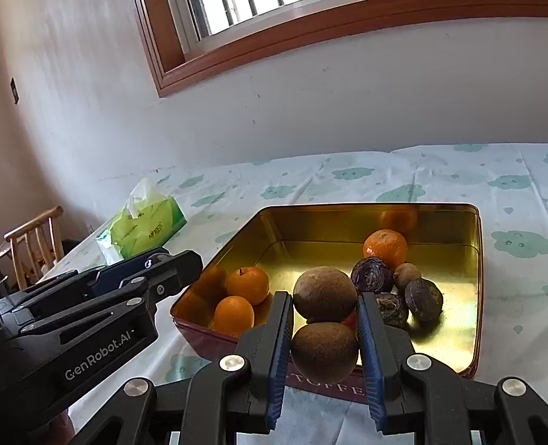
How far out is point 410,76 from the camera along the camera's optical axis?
0.545 m

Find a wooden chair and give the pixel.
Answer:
[32,251]

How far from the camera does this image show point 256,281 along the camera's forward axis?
295mm

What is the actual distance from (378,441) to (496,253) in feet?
0.667

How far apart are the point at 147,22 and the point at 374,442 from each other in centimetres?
107.6

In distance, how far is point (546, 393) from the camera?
0.125 m

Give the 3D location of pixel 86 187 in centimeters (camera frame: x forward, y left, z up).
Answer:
(162.0, 109.7, 19.5)

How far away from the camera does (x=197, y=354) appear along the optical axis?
0.271 m

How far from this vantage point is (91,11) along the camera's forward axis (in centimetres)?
88.7

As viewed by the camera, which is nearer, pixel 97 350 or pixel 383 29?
pixel 97 350

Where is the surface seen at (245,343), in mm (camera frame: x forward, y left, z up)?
(93, 10, -36)

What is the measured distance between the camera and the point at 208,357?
252 millimetres

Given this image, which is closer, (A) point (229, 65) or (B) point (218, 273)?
(B) point (218, 273)

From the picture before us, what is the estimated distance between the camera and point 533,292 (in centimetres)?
19.3

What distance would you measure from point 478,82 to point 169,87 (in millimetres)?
827

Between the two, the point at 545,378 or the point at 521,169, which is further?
the point at 521,169

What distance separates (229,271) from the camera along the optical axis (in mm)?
327

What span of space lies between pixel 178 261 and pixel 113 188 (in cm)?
146.8
